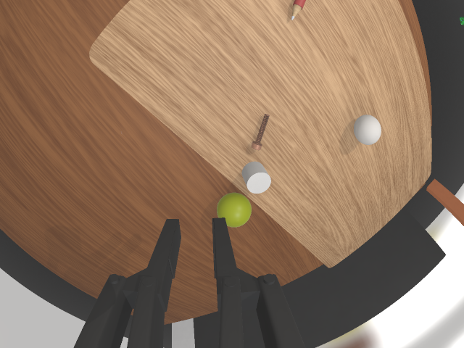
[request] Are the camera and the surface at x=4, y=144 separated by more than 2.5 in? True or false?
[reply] True
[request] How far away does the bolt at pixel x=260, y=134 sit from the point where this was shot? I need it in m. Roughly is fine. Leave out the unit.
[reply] 0.22
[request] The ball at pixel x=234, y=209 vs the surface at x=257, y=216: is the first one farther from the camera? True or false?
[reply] False
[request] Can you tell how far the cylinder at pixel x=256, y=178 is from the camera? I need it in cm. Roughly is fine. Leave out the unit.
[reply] 22
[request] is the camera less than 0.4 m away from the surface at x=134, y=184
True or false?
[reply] True
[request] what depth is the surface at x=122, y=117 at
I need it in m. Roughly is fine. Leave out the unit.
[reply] 0.18
